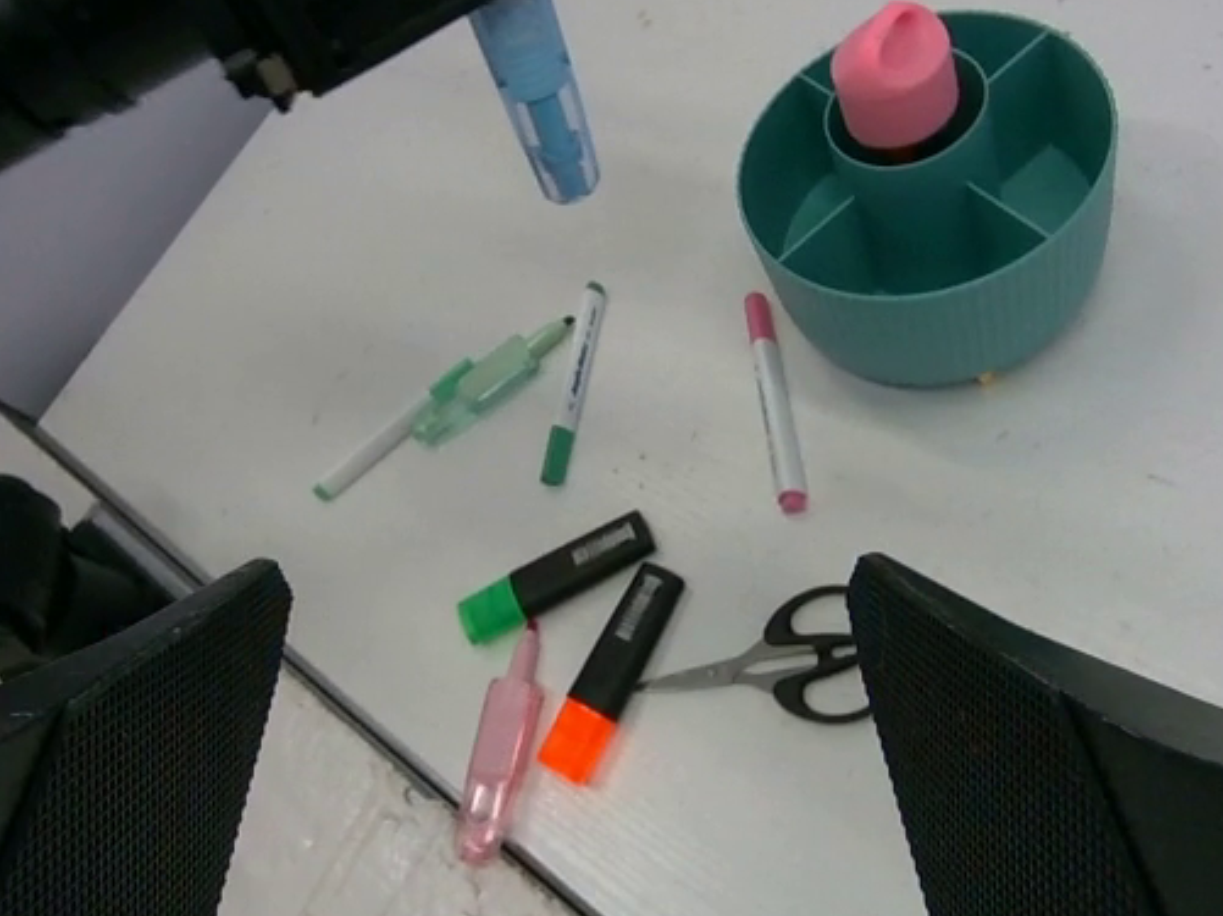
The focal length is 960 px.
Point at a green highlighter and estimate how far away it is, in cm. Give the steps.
Location: (504, 370)
Edges: (416, 439), (573, 319)
Size in the image = sqrt((573 - 416)**2 + (439 - 319)**2) = 198 px
Real size ~ 11.4 cm
Depth = focal length * real size / size in the image = 960 * 11.4 / 198 = 55.3 cm
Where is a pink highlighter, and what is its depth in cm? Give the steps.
Location: (511, 712)
Edges: (473, 864), (534, 622)
Size in the image = sqrt((534 - 473)**2 + (864 - 622)**2) = 250 px
Real size ~ 11.3 cm
Depth = focal length * real size / size in the image = 960 * 11.3 / 250 = 43.4 cm
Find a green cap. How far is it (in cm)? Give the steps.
Location: (489, 611)
Edges: (461, 627), (516, 600)
Size in the image = sqrt((516 - 461)**2 + (627 - 600)**2) = 61 px
Real size ~ 3.1 cm
Depth = focal length * real size / size in the image = 960 * 3.1 / 61 = 48.8 cm
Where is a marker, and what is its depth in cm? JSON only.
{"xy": [760, 318], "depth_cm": 49.1}
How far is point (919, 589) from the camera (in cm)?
12.6
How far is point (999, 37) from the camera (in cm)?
40.7
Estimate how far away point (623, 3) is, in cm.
65.9
